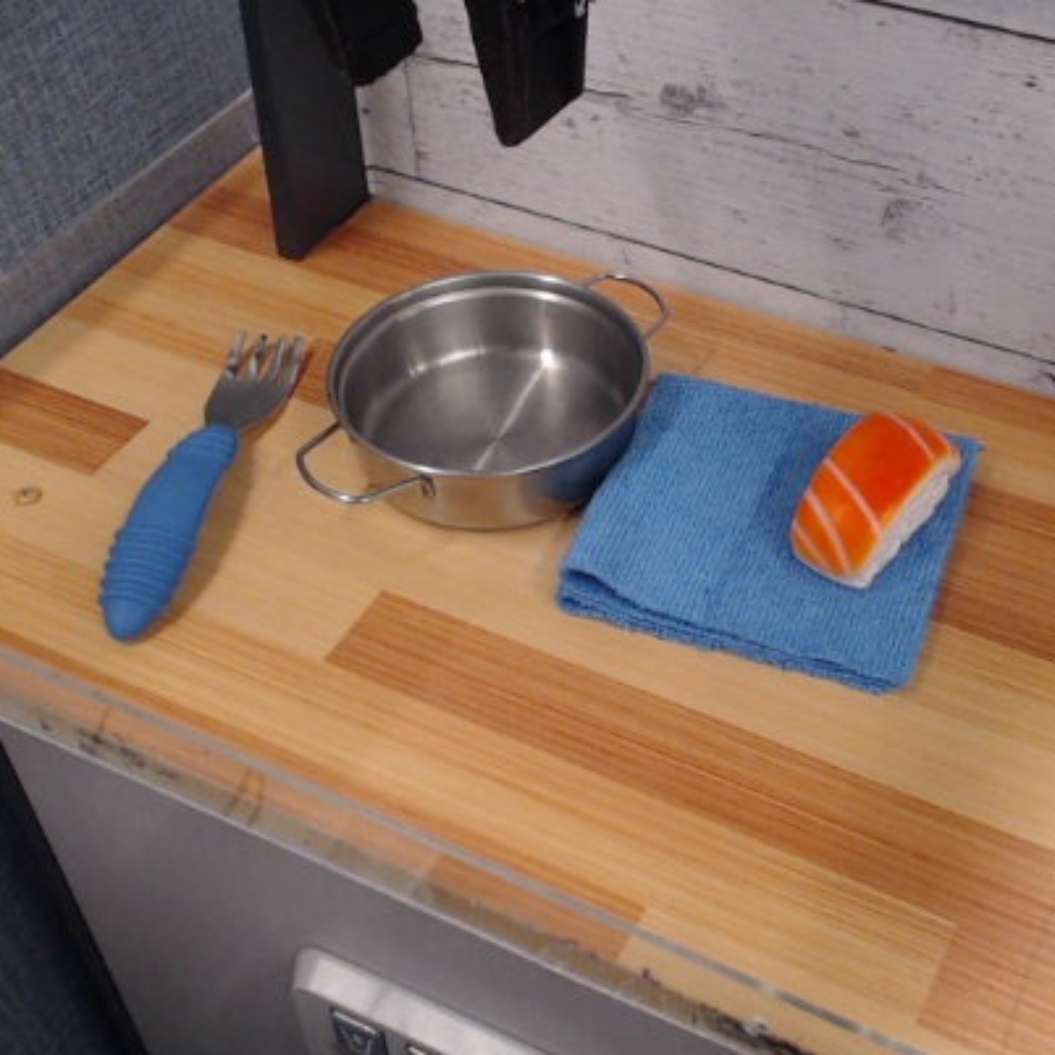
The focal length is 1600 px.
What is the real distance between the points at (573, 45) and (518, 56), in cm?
2.6
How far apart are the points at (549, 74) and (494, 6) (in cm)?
3.5
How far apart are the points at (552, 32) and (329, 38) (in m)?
0.066
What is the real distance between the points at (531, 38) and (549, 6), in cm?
0.9
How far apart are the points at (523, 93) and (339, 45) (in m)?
0.065
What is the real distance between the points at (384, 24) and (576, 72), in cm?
6.0
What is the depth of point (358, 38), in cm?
41.6
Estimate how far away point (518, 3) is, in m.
0.360
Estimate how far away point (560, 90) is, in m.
0.399
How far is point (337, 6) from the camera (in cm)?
40.6
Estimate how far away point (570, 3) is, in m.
0.360
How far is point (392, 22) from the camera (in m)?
0.423
